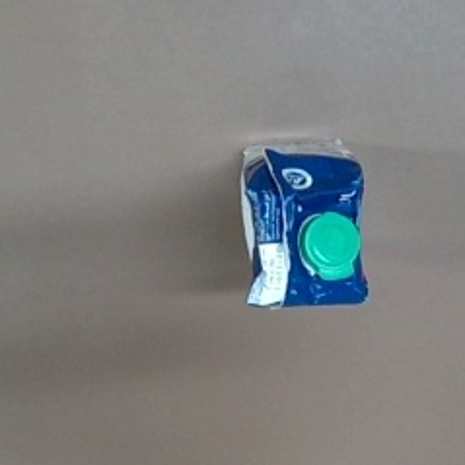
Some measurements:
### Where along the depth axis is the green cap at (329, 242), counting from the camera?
approximately 39.6 cm

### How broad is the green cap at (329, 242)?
approximately 3.1 cm

